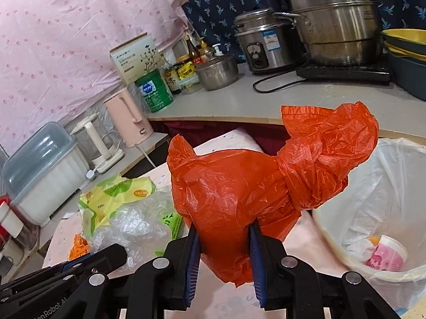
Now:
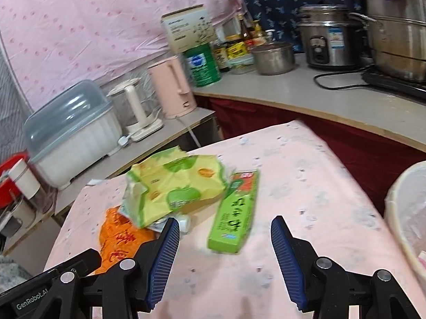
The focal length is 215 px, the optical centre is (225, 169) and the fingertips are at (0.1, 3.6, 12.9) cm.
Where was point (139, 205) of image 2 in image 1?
[90, 228]
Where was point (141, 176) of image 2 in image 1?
[88, 203]
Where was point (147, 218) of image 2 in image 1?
[97, 238]
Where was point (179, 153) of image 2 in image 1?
[119, 179]
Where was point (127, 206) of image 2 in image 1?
[84, 230]
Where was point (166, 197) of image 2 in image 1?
[109, 218]
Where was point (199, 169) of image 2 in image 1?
[134, 191]
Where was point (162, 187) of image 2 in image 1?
[106, 211]
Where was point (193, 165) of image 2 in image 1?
[129, 187]
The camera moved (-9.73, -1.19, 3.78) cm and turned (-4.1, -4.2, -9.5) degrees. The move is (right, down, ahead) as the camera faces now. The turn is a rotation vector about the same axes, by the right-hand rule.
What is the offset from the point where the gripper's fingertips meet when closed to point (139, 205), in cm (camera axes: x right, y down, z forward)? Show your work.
Same point in image 1: (90, 228)
Lens distortion: too large to triangulate
Depth ≈ 29.6 cm
Right of the camera ≈ -12.6 cm
Down from the camera ≈ 5.3 cm
Offset = (right, down, depth) − fingertips = (-12.6, 5.3, 29.6) − (0.1, 3.6, 12.9) = (-12.7, 1.7, 16.7) cm
Between the fingers? no
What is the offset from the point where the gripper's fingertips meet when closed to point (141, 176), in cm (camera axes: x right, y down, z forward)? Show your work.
Same point in image 1: (88, 203)
Lens distortion: too large to triangulate
Depth ≈ 29.9 cm
Right of the camera ≈ -12.3 cm
Down from the camera ≈ 1.0 cm
Offset = (right, down, depth) − fingertips = (-12.3, 1.0, 29.9) − (0.1, 3.6, 12.9) = (-12.4, -2.6, 17.0) cm
Between the fingers? no
